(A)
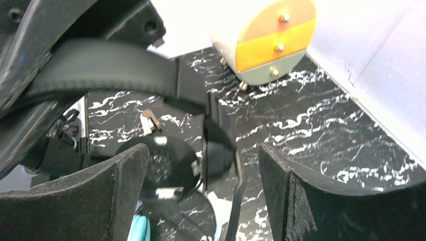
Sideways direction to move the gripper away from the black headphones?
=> right
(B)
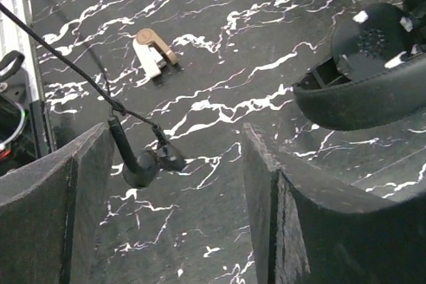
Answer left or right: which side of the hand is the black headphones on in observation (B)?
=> right
